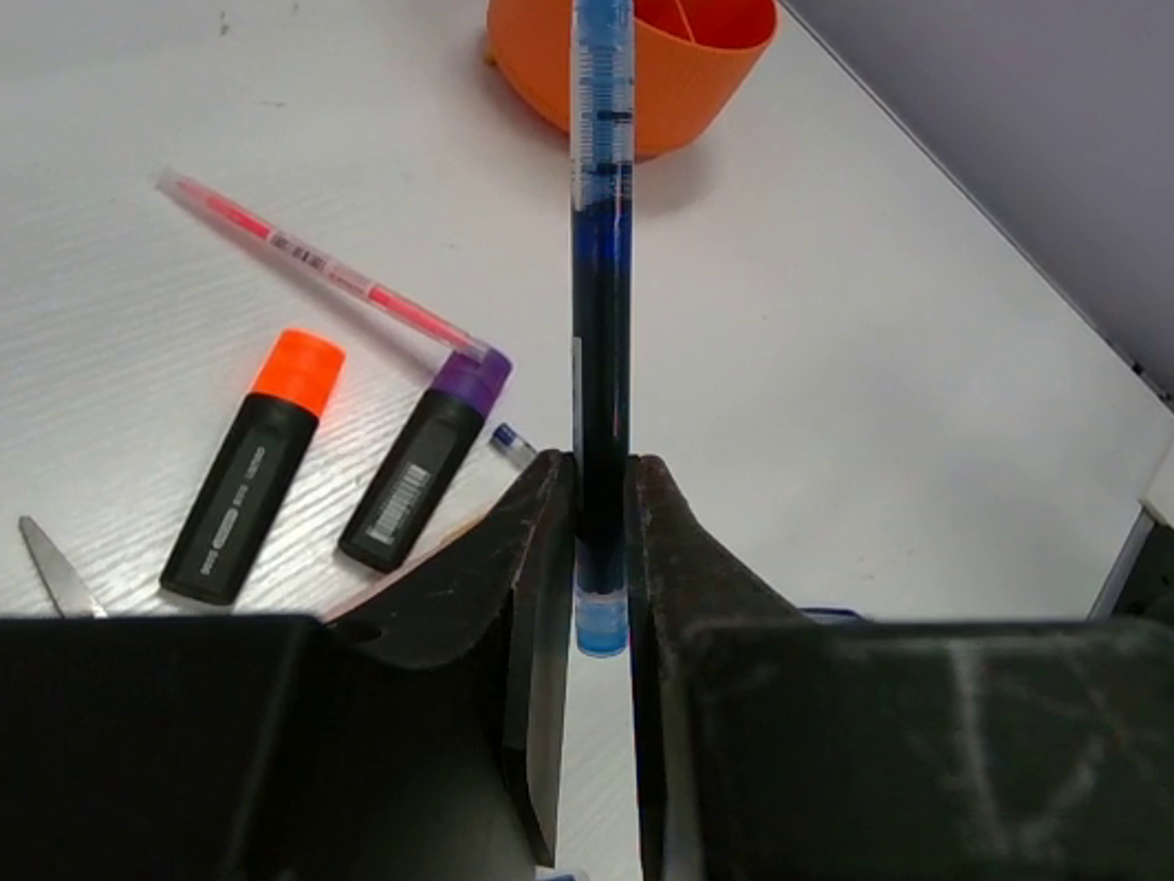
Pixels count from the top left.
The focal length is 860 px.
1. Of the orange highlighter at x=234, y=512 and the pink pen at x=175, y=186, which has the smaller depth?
orange highlighter
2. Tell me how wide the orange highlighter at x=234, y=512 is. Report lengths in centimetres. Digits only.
2.6
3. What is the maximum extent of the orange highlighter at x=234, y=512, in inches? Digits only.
4.1
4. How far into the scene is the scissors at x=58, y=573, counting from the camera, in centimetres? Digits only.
26.1
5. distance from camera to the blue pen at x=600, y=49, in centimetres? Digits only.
13.2
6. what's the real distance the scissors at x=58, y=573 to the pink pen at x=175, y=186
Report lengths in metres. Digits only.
0.168
